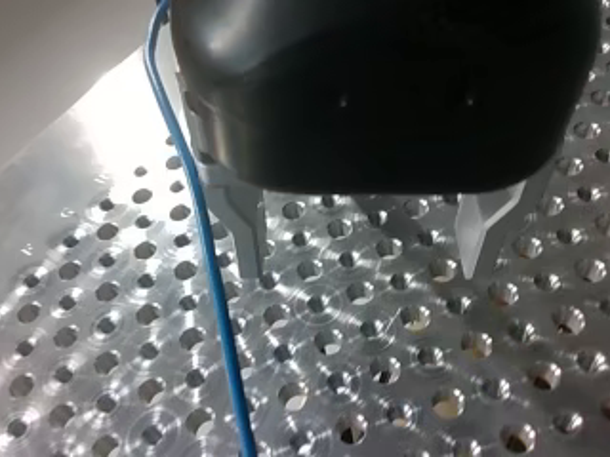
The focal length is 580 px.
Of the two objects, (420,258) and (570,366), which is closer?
(570,366)

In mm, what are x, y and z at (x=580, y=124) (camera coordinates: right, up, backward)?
(104, 39, -218)

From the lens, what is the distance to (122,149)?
254 millimetres

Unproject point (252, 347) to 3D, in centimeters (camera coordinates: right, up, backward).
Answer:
(-1.7, -3.8, -18.4)

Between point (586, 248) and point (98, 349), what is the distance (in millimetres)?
163

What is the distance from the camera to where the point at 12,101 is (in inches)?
11.61

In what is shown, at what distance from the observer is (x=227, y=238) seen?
213 mm

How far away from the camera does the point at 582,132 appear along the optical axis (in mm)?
216

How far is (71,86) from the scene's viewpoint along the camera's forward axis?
11.61 inches

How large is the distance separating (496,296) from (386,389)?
0.153 feet

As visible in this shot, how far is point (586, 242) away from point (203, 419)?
0.438 feet

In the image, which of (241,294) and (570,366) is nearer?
(570,366)

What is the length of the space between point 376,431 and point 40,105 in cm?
22.8

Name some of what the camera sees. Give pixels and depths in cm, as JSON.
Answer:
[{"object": "desk", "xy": [527, 381], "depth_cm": 16.3}]

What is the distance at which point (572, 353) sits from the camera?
166mm

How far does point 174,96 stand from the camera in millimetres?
266

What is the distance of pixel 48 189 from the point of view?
0.807 feet

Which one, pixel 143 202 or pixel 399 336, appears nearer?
pixel 399 336
